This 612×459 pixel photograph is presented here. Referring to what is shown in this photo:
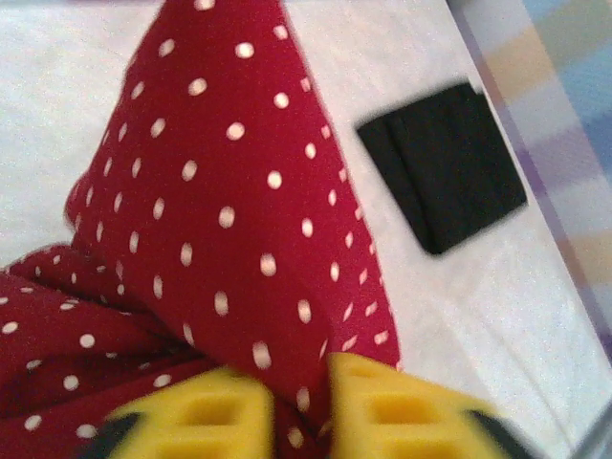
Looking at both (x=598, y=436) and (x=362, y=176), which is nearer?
(x=362, y=176)

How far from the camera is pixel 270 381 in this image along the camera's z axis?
75 millimetres

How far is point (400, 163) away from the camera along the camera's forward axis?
0.472 m

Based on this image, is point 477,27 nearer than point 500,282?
No

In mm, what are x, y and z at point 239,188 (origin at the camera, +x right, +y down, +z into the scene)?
(-13, -9, 78)

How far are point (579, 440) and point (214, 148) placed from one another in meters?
0.681

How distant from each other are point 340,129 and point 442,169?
0.152 metres

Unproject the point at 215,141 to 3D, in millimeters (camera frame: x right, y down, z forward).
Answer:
(-18, -19, 78)

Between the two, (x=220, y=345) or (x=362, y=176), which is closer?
(x=220, y=345)

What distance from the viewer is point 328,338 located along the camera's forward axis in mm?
87

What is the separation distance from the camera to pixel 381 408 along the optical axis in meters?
0.071

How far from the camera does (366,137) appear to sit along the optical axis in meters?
0.466

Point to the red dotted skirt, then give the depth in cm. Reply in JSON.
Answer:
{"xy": [220, 220], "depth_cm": 8.0}

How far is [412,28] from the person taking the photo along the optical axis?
56.7 cm

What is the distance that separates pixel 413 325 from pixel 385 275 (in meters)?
0.068

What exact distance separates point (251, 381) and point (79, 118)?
34.3cm

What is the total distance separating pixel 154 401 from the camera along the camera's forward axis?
6.7cm

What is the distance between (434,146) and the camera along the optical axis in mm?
506
